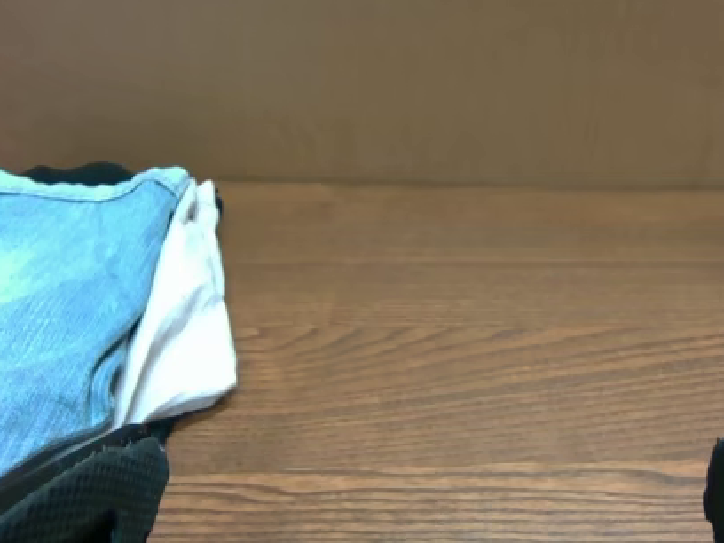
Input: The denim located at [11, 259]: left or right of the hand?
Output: left
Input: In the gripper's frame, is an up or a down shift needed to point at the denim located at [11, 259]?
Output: down
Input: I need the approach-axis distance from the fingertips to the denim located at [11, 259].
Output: approximately 27.7 centimeters
